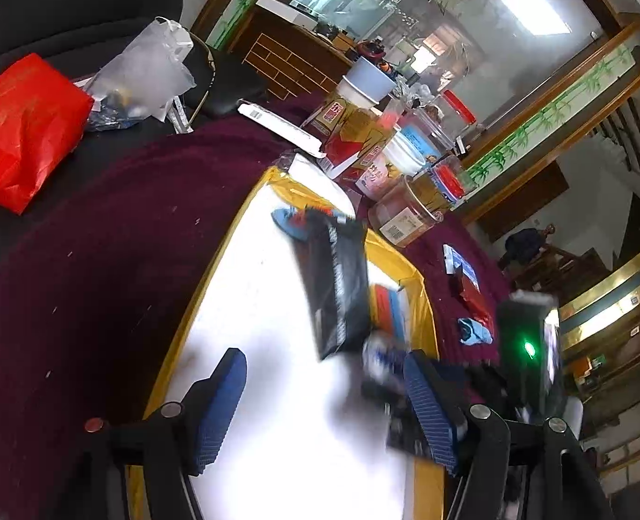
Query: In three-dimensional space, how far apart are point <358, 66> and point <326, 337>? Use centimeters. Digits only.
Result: 37.0
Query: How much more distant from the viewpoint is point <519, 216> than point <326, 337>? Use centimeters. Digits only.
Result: 389.3
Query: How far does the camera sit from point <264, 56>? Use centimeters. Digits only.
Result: 104.1
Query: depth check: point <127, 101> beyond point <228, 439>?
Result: yes
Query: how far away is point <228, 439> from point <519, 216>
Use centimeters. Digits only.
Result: 541.9
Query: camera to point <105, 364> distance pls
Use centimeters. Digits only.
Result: 12.5
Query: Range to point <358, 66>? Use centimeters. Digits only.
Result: 34.7
